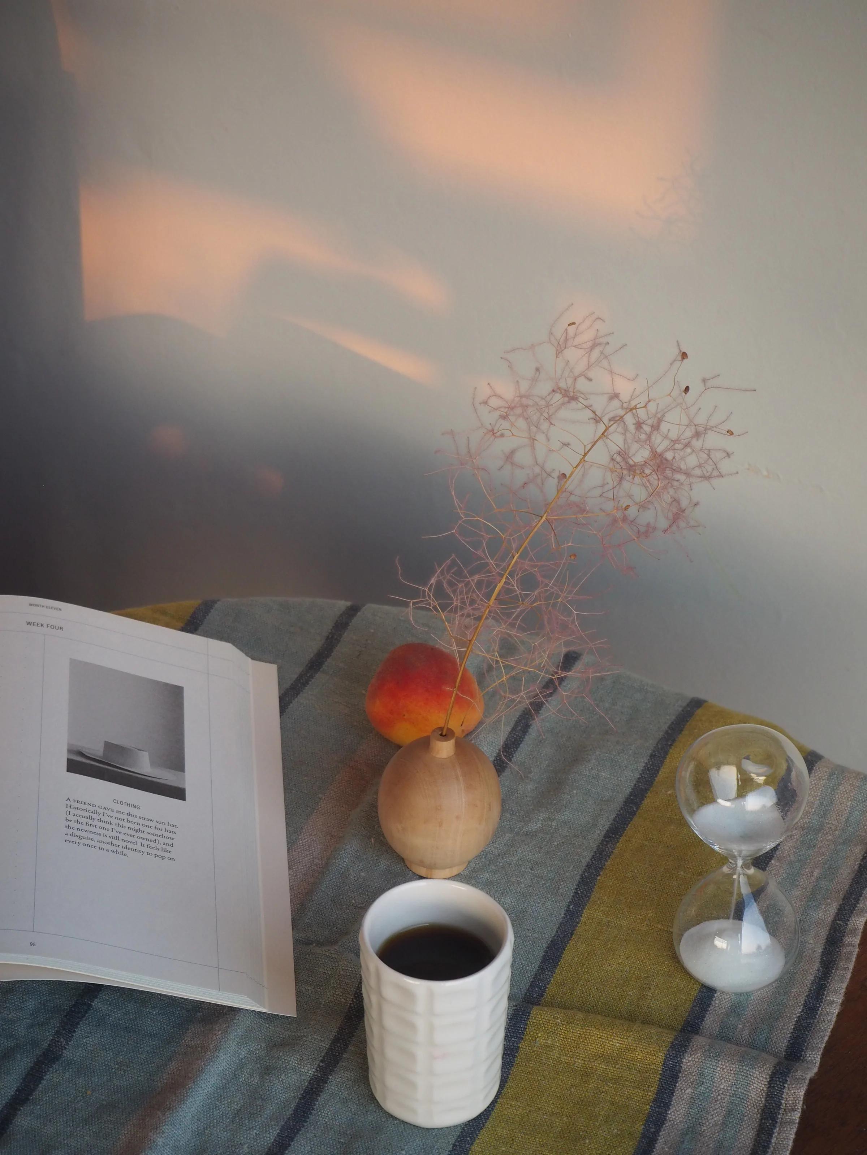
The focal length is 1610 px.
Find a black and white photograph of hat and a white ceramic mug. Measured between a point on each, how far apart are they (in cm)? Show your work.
Black and white photograph of hat: pixel (126, 729), depth ~ 94.5 cm
White ceramic mug: pixel (435, 1014), depth ~ 76.1 cm
Gap across the image ~ 21.5 cm
Depth gap = 94.5 - 76.1 = 18.4 cm
Total distance = sqrt(gap across the image**2 + depth gap**2) = sqrt(21.5**2 + 18.4**2) = 28.3 cm
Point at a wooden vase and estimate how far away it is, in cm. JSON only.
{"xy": [438, 803], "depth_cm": 88.6}
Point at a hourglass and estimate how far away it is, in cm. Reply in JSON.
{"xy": [741, 829], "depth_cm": 85.7}
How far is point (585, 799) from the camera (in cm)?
99.1
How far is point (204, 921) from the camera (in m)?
0.87
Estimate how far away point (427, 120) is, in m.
1.27
